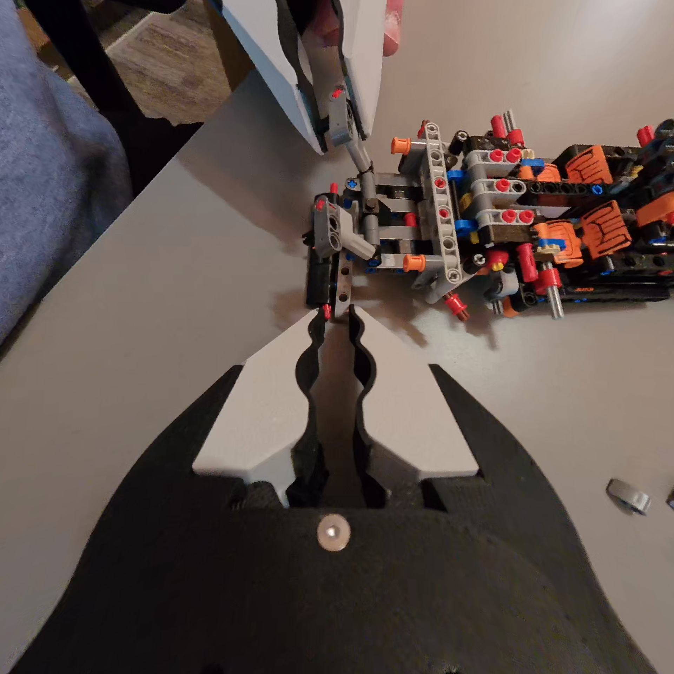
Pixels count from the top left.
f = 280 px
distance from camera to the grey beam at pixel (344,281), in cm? 15.6 cm
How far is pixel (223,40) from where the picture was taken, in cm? 45.6 cm
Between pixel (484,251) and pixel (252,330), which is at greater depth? pixel (252,330)
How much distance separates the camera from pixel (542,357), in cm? 15.4 cm
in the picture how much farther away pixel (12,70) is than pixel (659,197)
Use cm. 2.8 cm
